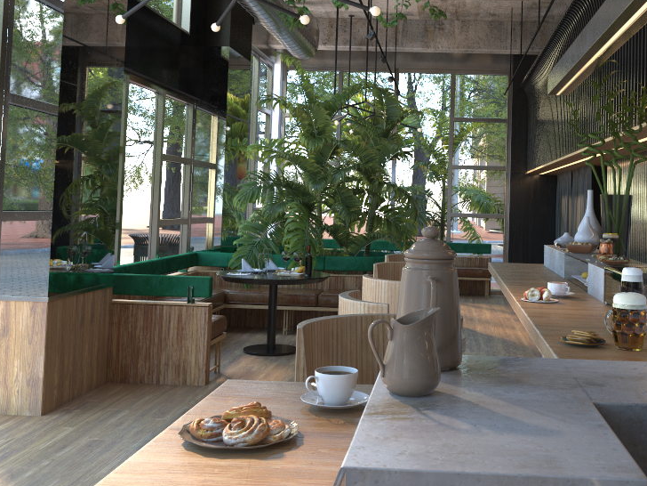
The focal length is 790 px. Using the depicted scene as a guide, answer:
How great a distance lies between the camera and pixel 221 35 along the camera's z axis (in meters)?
9.41

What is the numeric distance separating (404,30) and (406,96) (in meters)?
1.29

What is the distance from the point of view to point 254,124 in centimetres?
1242

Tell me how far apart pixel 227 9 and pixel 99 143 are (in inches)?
64.5

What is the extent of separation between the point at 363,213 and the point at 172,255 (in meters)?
2.22

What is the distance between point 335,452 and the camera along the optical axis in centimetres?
138

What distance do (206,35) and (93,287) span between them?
4.25 metres

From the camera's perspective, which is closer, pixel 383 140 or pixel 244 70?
pixel 383 140

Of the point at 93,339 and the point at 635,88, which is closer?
the point at 635,88

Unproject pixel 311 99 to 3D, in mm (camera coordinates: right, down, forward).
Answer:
(-159, -1846, 10113)

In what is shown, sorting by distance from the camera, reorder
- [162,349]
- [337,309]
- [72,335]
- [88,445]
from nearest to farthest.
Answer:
[88,445] → [72,335] → [162,349] → [337,309]

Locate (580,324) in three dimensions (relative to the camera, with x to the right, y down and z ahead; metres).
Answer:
(0.94, 0.30, 2.84)

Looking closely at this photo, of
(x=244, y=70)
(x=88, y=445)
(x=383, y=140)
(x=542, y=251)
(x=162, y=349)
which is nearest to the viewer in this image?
(x=88, y=445)

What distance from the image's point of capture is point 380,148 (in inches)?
380

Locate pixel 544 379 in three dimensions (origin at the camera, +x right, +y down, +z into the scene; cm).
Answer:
(35, 22, 124)

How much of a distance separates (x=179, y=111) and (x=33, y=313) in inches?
161

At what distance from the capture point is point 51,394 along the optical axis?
5.74 meters

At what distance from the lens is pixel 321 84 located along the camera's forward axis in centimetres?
1352

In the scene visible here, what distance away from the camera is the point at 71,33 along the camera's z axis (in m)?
5.62

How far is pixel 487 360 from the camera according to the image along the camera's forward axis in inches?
55.0

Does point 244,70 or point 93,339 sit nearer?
point 93,339

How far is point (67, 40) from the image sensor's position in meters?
5.58

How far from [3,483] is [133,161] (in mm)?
4144
